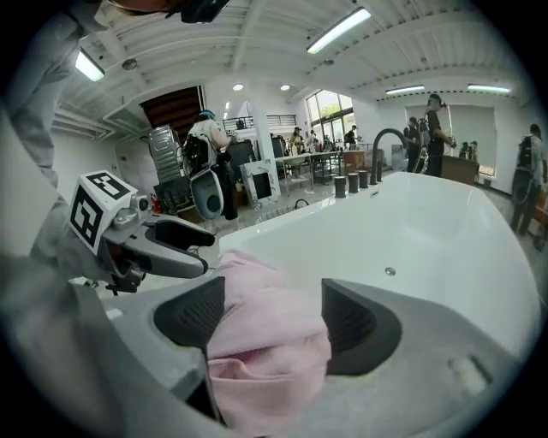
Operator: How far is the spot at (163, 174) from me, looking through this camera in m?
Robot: Approx. 2.04 m
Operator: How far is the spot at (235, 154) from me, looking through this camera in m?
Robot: Approx. 2.52 m
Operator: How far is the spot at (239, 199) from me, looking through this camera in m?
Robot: Approx. 2.55 m
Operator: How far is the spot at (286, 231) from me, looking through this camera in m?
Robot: Approx. 0.37 m
